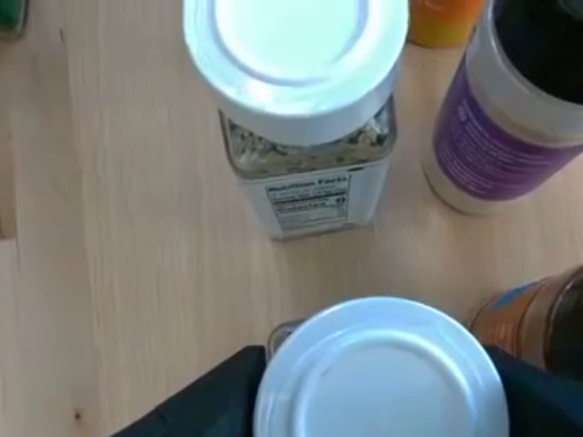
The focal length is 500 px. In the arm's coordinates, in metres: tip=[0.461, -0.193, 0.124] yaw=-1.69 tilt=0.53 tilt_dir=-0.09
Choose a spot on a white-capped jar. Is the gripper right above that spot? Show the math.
White-capped jar: at (382, 426)
Where the gripper would land: (374, 365)
Offset right in the picture ≈ -0.001 m
Offset up in the picture ≈ -0.010 m
Picture right, in the arm's axes = (cos(yaw), sin(yaw)) = (cos(-1.69), sin(-1.69)) = (-0.119, -0.993)
Picture up, in the arm's axes = (-sin(yaw), cos(yaw)) = (0.993, -0.119)
Move = offset right * picture right + offset up * picture up = -0.001 * (-0.119, -0.993) + (-0.010) * (0.993, -0.119) = (-0.010, 0.002) m
Target = tip + move = (0.461, -0.193) + (-0.010, 0.002) = (0.451, -0.191) m
Length of the move = sqrt((-0.010)^2 + 0.002^2) = 0.010 m
Lined up (within 0.02 m)? 0.010 < 0.02, so yes
